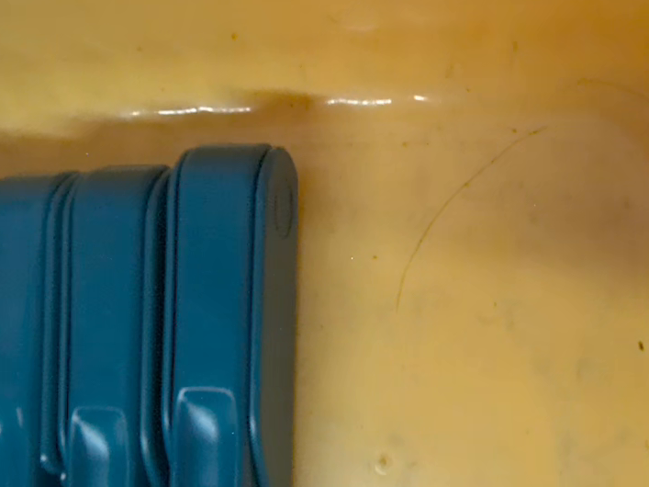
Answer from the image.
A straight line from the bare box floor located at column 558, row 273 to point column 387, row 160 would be 6 cm long.
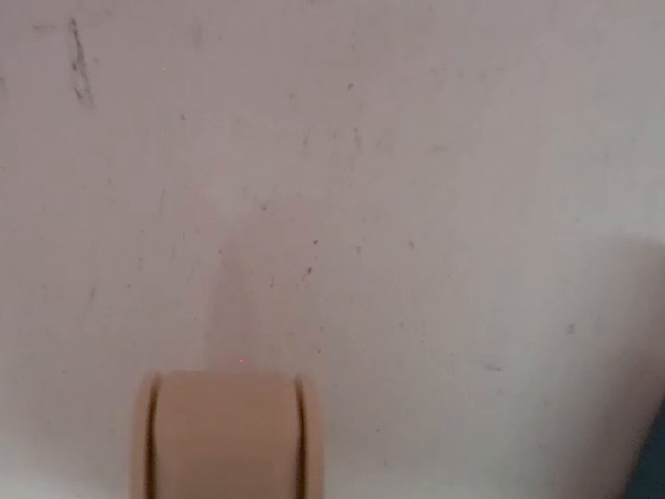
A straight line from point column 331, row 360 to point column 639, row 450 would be 6 cm long.
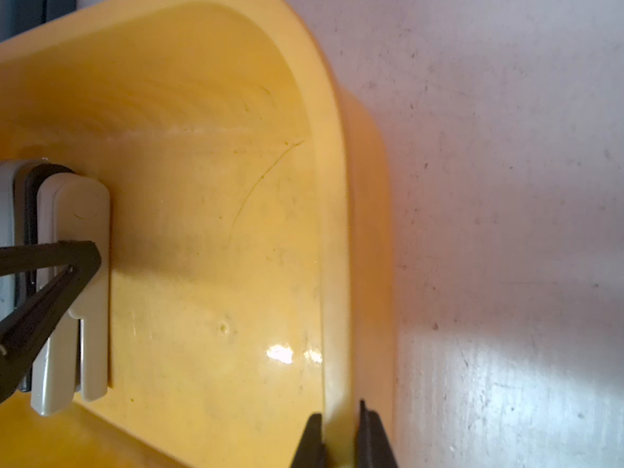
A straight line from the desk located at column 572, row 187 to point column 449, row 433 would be 10 cm long.
